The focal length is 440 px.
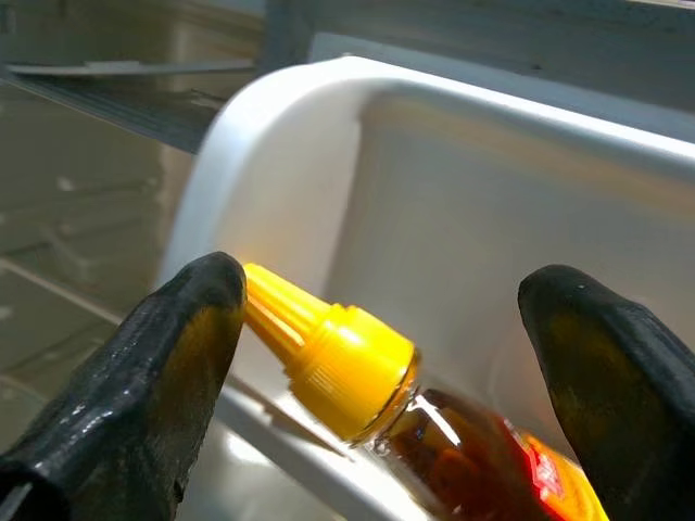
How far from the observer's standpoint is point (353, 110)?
126mm

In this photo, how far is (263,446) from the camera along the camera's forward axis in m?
0.121

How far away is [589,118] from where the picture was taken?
10.7 cm

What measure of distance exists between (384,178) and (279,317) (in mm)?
57

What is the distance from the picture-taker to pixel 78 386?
5.8 cm

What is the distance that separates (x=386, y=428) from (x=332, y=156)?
2.94 inches

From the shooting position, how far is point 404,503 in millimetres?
104

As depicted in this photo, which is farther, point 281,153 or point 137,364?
point 281,153

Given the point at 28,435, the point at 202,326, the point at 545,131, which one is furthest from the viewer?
the point at 545,131

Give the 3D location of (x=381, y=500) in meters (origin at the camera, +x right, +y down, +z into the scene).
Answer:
(0.009, 0.060, 0.106)

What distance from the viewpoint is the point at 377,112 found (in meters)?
0.128

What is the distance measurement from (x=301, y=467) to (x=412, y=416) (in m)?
0.036

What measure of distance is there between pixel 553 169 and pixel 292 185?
6.7 cm

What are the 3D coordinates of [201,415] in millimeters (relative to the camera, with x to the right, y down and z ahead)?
(-26, 28, 78)

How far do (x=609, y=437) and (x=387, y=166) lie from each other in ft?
0.292

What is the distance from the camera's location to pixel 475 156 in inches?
4.66

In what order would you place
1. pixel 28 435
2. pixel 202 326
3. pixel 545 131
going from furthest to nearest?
pixel 545 131
pixel 202 326
pixel 28 435

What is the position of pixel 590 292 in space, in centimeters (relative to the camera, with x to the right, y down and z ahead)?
(4.5, 0.7, 8.0)

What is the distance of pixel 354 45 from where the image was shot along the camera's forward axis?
0.153 meters

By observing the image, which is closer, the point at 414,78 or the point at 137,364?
the point at 137,364

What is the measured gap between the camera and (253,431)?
0.396 feet

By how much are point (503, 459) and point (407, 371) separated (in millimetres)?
31

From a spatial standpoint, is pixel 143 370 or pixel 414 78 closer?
pixel 143 370
